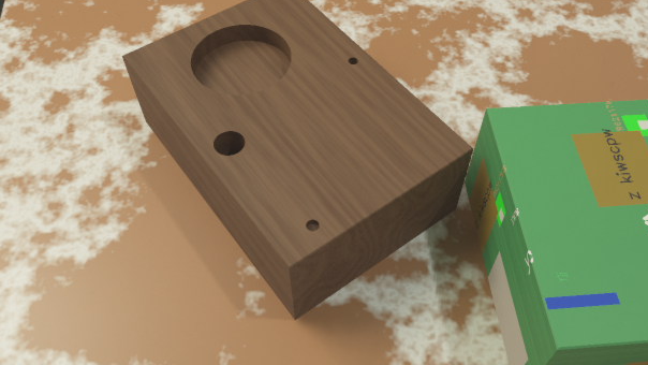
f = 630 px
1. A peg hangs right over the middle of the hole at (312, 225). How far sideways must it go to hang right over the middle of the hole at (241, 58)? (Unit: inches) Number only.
4.4
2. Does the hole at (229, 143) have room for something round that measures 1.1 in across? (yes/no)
No.
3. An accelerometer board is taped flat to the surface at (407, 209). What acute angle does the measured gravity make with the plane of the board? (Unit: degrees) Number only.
0
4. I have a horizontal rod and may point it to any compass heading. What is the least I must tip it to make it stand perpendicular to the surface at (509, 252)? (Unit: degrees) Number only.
0
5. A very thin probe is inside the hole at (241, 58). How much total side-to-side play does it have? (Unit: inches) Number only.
2.1
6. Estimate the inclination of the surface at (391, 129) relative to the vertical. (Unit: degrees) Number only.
90
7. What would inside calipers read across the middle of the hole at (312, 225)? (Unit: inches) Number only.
0.2
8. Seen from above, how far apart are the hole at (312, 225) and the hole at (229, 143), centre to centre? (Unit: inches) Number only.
2.4
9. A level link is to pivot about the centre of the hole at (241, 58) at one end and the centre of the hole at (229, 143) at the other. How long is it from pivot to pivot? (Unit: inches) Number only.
2.3
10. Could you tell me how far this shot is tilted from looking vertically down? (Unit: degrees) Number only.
35
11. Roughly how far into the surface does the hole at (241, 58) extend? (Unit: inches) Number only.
0.5
